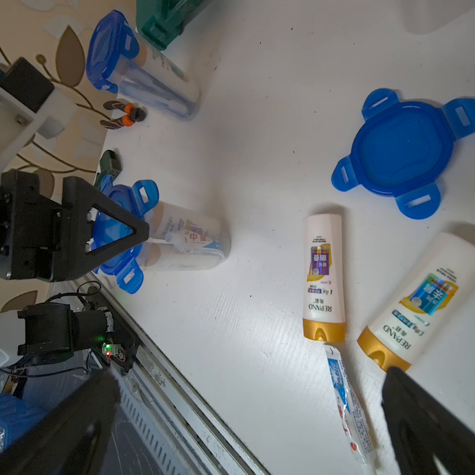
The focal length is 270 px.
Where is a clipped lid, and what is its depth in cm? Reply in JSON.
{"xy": [113, 38], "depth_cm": 32.5}
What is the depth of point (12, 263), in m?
0.18
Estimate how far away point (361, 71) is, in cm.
28.6
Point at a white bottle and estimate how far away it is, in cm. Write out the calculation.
Location: (453, 266)
Edge pixels: (376, 362), (470, 244)
Apparent span = sqrt((470 - 376)^2 + (362 - 244)^2) = 151 px
Physical span: about 11.5 cm
Depth = focal length * physical span / apparent span = 270 * 11.5 / 151 = 20.6 cm
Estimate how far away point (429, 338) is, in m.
0.21
